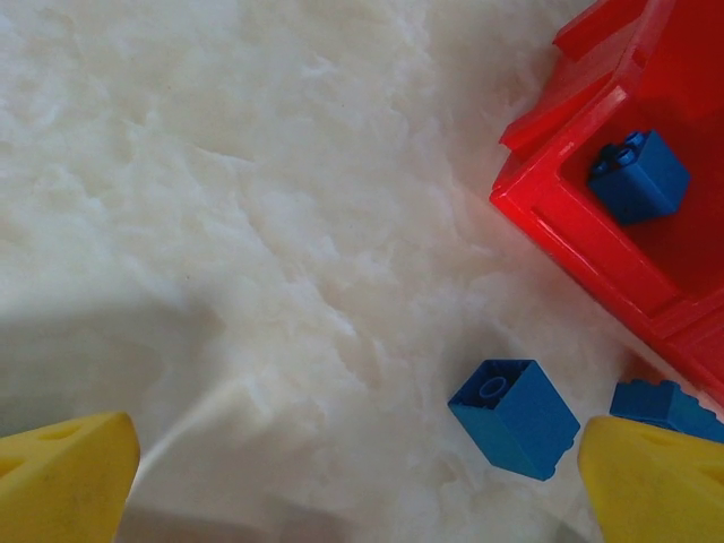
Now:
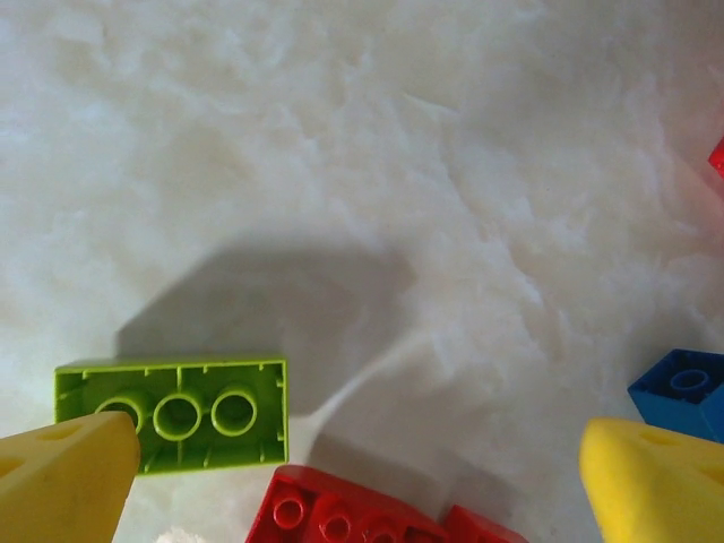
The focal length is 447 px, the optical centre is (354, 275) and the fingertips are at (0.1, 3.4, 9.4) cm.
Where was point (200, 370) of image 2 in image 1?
out of view
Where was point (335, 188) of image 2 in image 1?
[126, 245]
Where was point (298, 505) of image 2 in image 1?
out of view
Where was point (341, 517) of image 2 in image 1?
out of view
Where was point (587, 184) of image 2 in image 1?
[387, 220]
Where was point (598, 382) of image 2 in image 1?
[419, 402]
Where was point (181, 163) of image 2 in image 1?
out of view
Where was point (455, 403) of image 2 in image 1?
[276, 447]
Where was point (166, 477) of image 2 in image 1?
out of view
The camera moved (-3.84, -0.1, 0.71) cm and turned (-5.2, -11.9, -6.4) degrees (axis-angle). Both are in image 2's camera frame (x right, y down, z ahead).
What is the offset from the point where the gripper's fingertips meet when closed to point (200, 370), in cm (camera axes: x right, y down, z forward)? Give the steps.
Same point in image 1: out of view, so can't triangulate
Depth by eye ≈ 13.6 cm
Right of the camera = (x - centre x) × depth / focal length = (200 - 354) × 13.6 / 447 = -4.7 cm
Down from the camera = (y - centre y) × depth / focal length = (370 - 275) × 13.6 / 447 = 2.9 cm
Offset = (right, down, depth) - fingertips = (-4.7, 2.9, 13.6) - (0.1, 3.4, 9.4) = (-4.8, -0.5, 4.2) cm
Is that point where the fingertips would close? no
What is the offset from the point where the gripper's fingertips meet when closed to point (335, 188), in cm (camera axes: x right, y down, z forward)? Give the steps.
Same point in image 1: (126, 245)
Lens distortion: small
Corrected for the turn = (126, 245) rotated by (5.2, 11.9, 6.4) degrees = (238, 189)
Parallax in x = 238 - 335 = -97 px
Pixels from centre = 238 - 354 = -116 px
Depth = (focal length × move right - pixels from centre × move ahead) / parallax = (447 × (-3.84) - (-116) × 0.71) / (-97) = (-1716.48 - (-82.36)) / (-97) = -1634.12 / (-97) = 16.8 cm
Right of the camera = (x - centre x) × depth / focal length = (335 - 354) × 16.8 / 447 = -0.7 cm
Down from the camera = (y - centre y) × depth / focal length = (188 - 275) × 16.8 / 447 = -3.3 cm
Offset = (right, down, depth) - fingertips = (-0.7, -3.3, 16.8) - (0.1, 3.4, 9.4) = (-0.8, -6.7, 7.4) cm
Is that point where the fingertips would close? no
